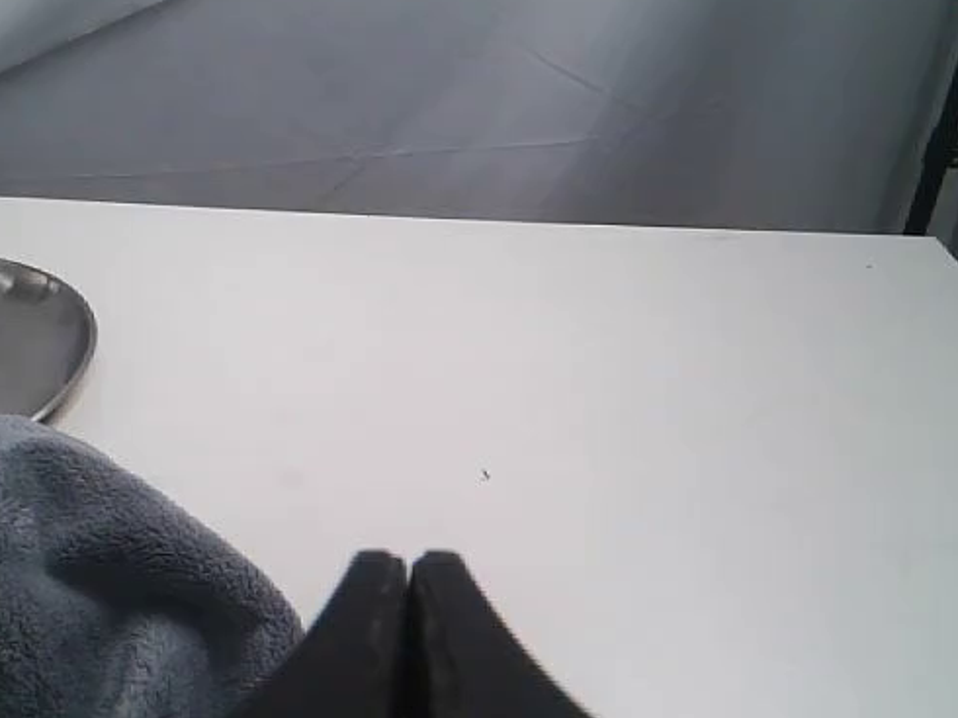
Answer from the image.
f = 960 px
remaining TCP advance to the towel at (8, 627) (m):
0.131
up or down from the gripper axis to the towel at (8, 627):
down
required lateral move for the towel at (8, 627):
left
